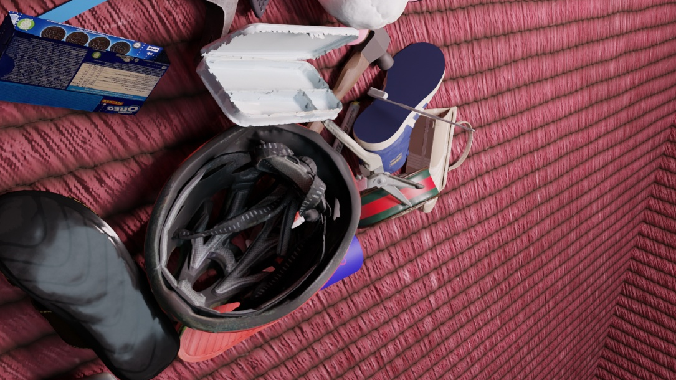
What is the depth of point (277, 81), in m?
0.609
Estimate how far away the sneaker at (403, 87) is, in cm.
91.0
